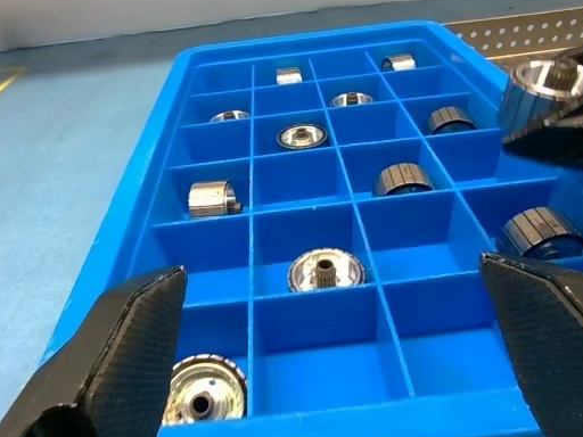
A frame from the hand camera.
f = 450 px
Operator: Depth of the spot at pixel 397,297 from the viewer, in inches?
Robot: roughly 7.0 in
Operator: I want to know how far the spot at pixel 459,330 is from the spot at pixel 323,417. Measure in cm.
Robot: roughly 9.9 cm
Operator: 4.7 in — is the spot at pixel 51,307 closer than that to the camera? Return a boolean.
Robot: false
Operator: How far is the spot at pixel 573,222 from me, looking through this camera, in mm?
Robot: roughly 204 mm
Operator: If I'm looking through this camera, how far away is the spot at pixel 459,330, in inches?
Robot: roughly 7.5 in
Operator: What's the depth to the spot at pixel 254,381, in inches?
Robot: roughly 6.1 in
